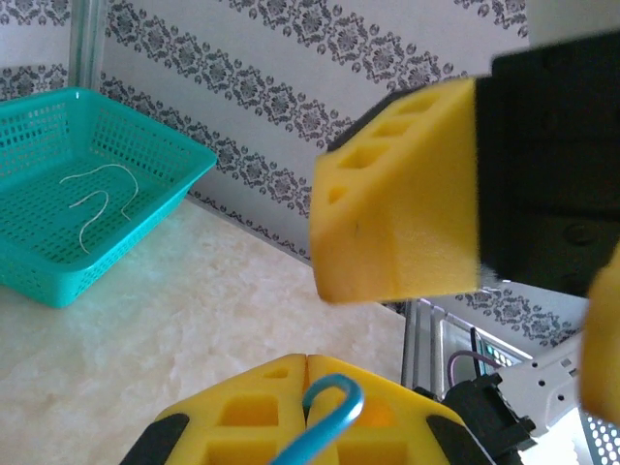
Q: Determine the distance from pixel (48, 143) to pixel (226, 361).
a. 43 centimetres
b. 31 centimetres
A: a
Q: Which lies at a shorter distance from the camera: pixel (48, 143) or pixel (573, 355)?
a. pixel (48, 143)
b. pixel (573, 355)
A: b
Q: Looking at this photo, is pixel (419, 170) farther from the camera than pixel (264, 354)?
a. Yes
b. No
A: b
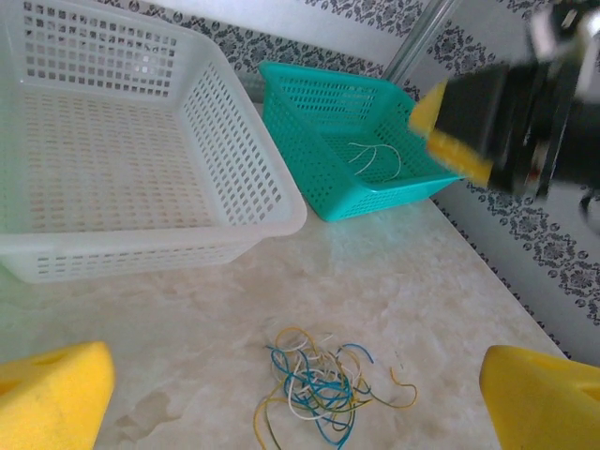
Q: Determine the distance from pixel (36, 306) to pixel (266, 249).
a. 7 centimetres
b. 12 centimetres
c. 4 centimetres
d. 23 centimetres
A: d
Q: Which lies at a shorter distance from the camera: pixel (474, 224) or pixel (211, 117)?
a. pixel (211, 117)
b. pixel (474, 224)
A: a
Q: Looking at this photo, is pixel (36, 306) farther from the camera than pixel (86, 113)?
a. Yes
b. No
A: b
